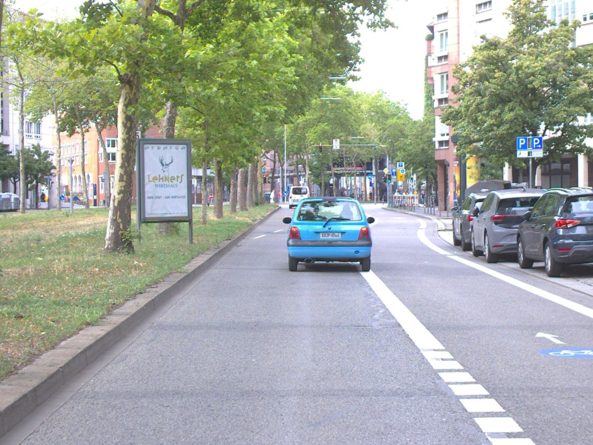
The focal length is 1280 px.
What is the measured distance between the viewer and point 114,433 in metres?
7.99

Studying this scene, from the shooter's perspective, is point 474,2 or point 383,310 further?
point 474,2

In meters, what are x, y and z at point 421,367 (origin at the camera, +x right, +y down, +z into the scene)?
(1.08, 1.24, 10.98)

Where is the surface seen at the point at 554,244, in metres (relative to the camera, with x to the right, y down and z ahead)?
(4.55, 0.38, 22.41)

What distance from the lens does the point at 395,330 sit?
46.0 feet

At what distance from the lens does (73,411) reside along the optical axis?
29.1 feet

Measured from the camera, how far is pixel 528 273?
23615mm

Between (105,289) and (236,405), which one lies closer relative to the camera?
(236,405)

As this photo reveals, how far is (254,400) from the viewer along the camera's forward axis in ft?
30.1

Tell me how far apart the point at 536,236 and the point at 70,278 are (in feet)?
31.7

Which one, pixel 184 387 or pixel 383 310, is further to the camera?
pixel 383 310

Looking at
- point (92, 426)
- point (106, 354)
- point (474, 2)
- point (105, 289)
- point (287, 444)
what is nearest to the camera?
point (287, 444)

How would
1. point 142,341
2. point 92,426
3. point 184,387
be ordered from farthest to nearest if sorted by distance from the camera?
point 142,341
point 184,387
point 92,426

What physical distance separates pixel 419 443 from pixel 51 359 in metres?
3.72

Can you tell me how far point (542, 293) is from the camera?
18868 mm

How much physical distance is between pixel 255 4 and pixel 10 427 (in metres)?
30.6

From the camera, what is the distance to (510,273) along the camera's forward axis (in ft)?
77.1

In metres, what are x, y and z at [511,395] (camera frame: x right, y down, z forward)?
(1.58, 1.27, 9.38)

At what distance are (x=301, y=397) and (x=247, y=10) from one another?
29.2 m

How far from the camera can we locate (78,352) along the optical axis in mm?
10751

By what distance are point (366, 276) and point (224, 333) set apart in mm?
9462

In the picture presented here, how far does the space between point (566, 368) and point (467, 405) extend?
226 centimetres

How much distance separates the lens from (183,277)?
64.6 ft
